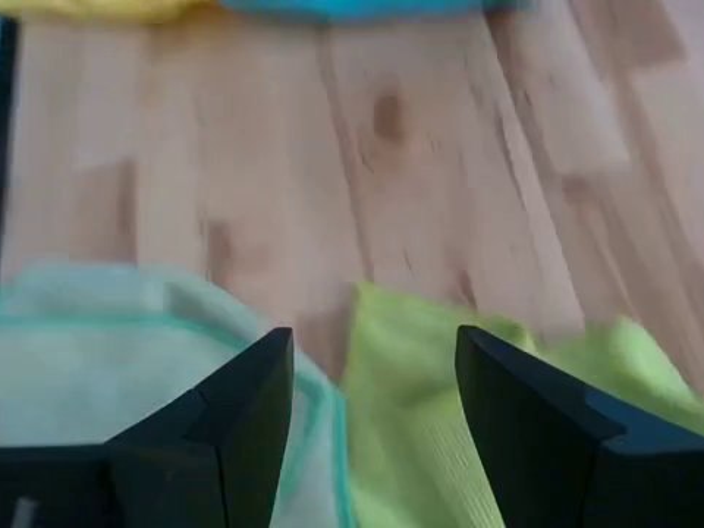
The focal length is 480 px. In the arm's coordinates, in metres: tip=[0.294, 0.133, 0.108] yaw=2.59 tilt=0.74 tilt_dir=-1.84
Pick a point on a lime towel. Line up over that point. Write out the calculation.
Lime towel: pixel (445, 418)
Spot straight below the gripper: (421, 390)
Gap right in the image ≈ 0.010 m
Gap up in the image ≈ -0.013 m
Image right, in the arm's axes = (cos(yaw), sin(yaw)) = (cos(2.59), sin(2.59)) = (-0.852, 0.524)
Image up, in the arm's axes = (-sin(yaw), cos(yaw)) = (-0.524, -0.852)
Move = gap right * image right + gap up * image up = 0.010 * (-0.852, 0.524) + (-0.013) * (-0.524, -0.852) = (-0.002, 0.016) m
New position = tip + move = (0.294, 0.133) + (-0.002, 0.016) = (0.292, 0.149) m
Length of the move = sqrt((-0.002)^2 + 0.016^2) = 0.016 m
Lined up to begin with (within 0.02 m)? 0.016 < 0.02, so yes
